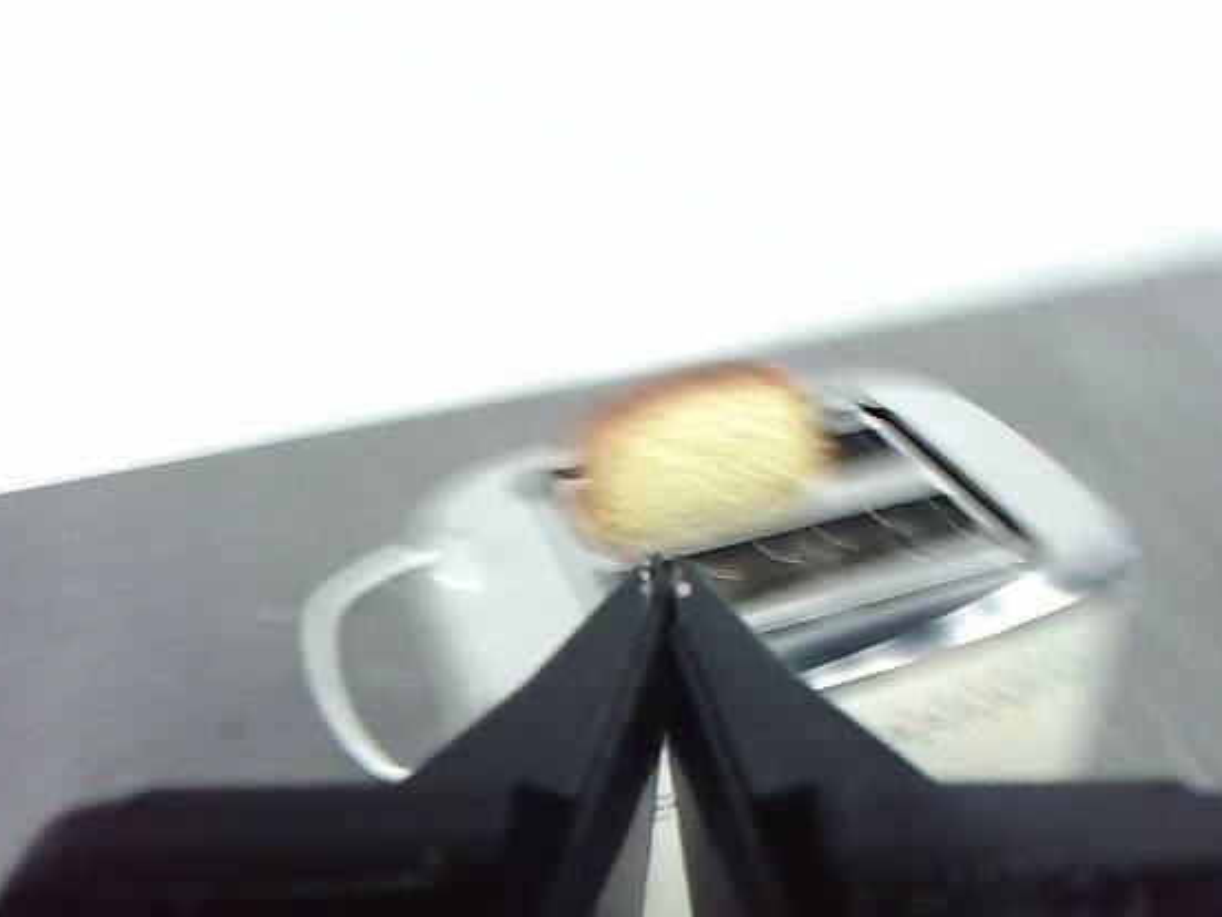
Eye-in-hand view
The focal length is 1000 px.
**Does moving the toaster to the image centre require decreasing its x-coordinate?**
Yes

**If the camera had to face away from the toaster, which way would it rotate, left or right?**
Left

